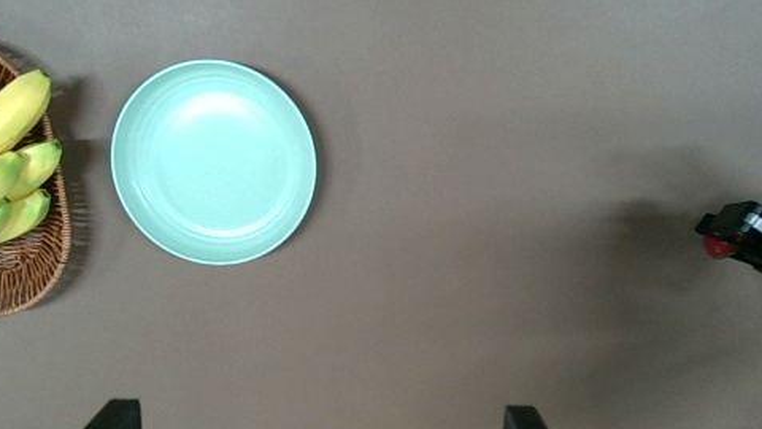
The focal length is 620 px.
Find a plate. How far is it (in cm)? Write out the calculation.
Pixel: (215, 161)
Edges: (111, 162), (315, 162)
Size in pixels = 315 − 111 = 204 px
Physical size ≈ 19.7 cm
Depth = focal length × physical size ÷ size in pixels = 620 × 19.7 ÷ 204 = 59.9 cm
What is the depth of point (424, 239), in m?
0.625
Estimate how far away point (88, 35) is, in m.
0.588
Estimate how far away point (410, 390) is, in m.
0.667
